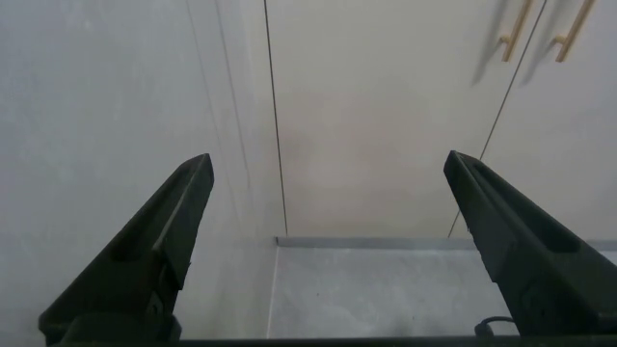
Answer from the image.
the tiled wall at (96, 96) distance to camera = 157 millimetres.
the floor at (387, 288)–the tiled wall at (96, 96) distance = 736 millimetres.
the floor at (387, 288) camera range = 754 millimetres.
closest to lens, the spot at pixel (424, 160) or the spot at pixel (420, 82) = The spot at pixel (420, 82).
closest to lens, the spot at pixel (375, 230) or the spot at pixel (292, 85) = The spot at pixel (292, 85).
